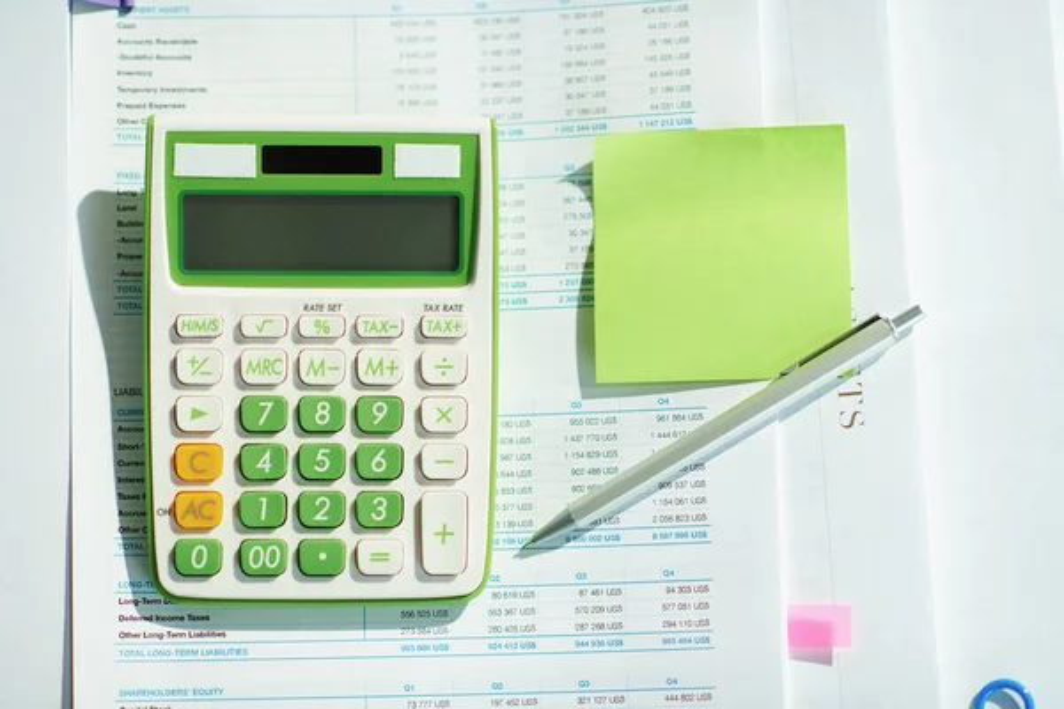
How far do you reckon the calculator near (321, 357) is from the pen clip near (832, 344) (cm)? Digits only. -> 15.2
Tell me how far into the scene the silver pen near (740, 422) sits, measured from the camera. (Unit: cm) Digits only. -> 42.1
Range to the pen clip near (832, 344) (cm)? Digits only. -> 42.8
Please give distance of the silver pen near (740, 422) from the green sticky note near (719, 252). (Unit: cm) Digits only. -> 5.2
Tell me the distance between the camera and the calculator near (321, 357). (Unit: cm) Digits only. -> 41.0
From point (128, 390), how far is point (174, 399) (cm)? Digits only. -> 2.7
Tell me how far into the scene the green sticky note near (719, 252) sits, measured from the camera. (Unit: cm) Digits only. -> 43.0
